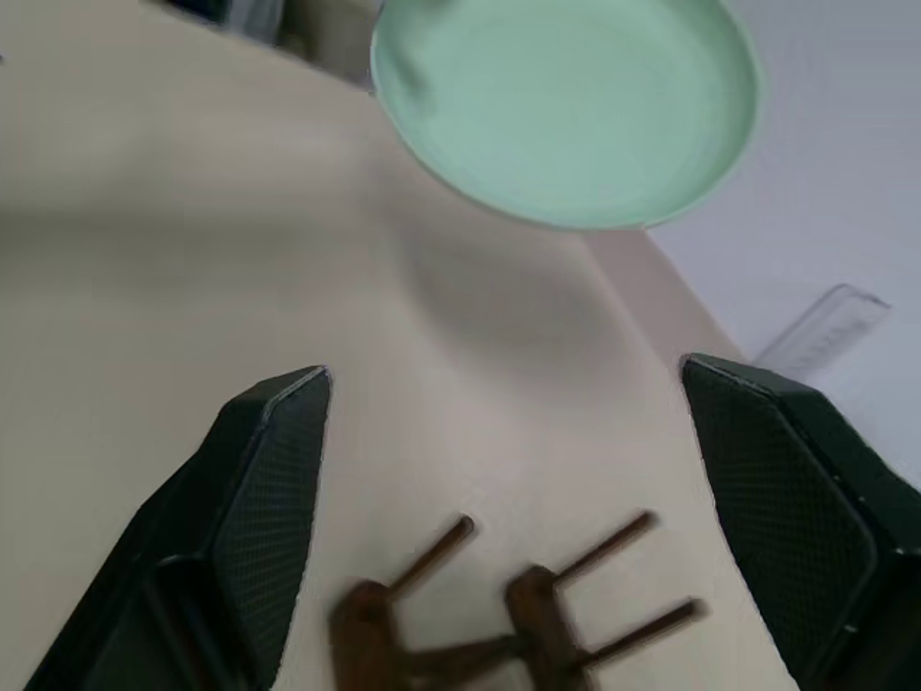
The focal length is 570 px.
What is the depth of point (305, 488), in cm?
8.7
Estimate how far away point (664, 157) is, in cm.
30.6
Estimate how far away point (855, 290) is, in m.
0.624
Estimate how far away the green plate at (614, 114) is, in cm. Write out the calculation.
True size: about 19.2 cm
Endpoints: (389, 114), (754, 114)
Apparent size = 754 - 389 = 365 px
Depth = focal length * true size / apparent size = 570 * 19.2 / 365 = 30.0 cm
